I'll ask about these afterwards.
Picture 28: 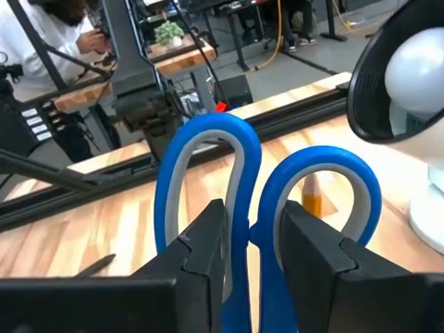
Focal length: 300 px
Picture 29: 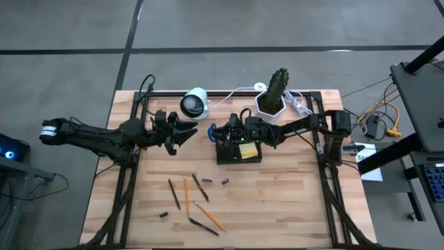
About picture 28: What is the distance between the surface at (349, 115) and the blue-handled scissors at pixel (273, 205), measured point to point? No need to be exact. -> 0.16 m
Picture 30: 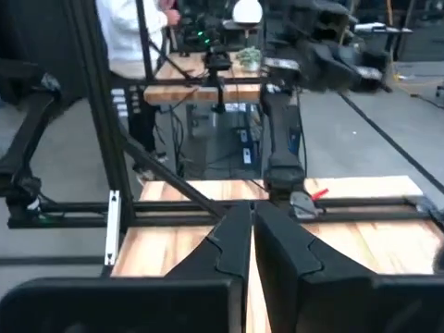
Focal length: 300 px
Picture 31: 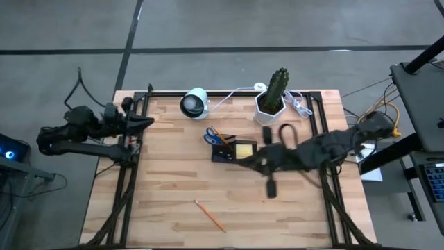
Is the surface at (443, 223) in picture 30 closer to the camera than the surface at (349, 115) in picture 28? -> no
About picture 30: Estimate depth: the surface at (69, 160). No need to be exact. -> 2.66 m
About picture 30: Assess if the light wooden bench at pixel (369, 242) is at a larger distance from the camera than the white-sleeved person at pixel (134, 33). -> no
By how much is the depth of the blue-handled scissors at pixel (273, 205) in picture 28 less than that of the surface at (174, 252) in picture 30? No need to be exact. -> 0.54 m
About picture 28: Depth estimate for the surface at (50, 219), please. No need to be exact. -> 0.49 m
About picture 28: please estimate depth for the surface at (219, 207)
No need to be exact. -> 0.10 m
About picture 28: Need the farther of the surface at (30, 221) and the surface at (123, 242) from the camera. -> the surface at (30, 221)
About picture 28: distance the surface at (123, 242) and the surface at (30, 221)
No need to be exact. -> 0.22 m
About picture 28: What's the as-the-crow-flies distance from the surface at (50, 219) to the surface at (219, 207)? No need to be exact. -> 0.48 m
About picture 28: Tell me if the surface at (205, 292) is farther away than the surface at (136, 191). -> no
